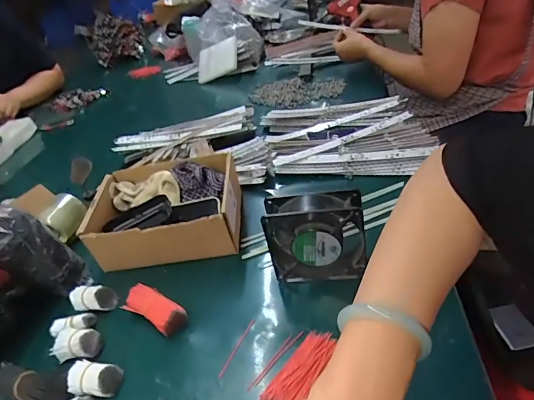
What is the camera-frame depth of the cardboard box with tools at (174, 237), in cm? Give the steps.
Edge pixels: (78, 229), (242, 205)
Real size across the line of sight ≈ 26.7 cm
Size in pixels = √((242 - 78)² + (229 - 205)²) = 166 px
Focal length ≈ 410 px
Depth = focal length × real size / size in pixels = 410 × 26.7 / 166 = 65.9 cm
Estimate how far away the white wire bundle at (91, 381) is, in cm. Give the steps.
Edge pixels: (66, 376), (123, 380)
Real size across the line of sight ≈ 6.4 cm
Size in pixels = √((123 - 66)² + (380 - 376)²) = 57 px
Depth = focal length × real size / size in pixels = 410 × 6.4 / 57 = 46.0 cm
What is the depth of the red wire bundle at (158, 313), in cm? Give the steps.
Edge pixels: (129, 291), (184, 325)
Real size across the line of sight ≈ 8.6 cm
Size in pixels = √((184 - 129)² + (325 - 291)²) = 65 px
Depth = focal length × real size / size in pixels = 410 × 8.6 / 65 = 54.2 cm
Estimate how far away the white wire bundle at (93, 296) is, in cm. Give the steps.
Edge pixels: (68, 298), (118, 297)
Real size across the line of sight ≈ 6.9 cm
Size in pixels = √((118 - 68)² + (298 - 297)²) = 50 px
Depth = focal length × real size / size in pixels = 410 × 6.9 / 50 = 56.6 cm
